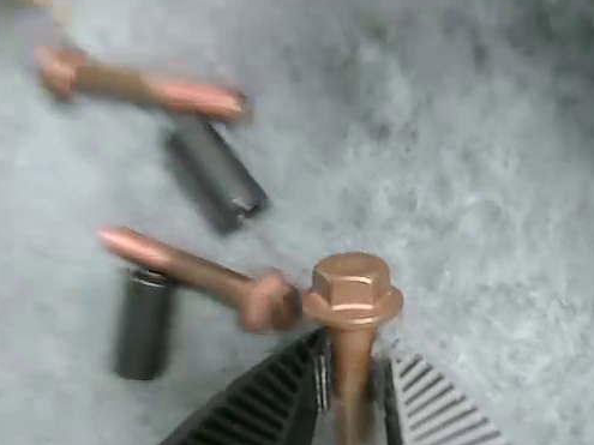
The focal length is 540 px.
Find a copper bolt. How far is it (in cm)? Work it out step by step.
Position in the image: (67, 71)
Edges: (39, 70), (246, 98)
Apparent span = √((246 - 39)² + (98 - 70)²) = 209 px
Physical span ≈ 7.0 cm
Depth = focal length · physical span / apparent span = 540 · 7.0 / 209 = 18.1 cm
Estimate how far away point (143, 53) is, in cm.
17.9
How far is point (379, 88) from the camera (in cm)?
15.7
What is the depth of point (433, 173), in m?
0.15
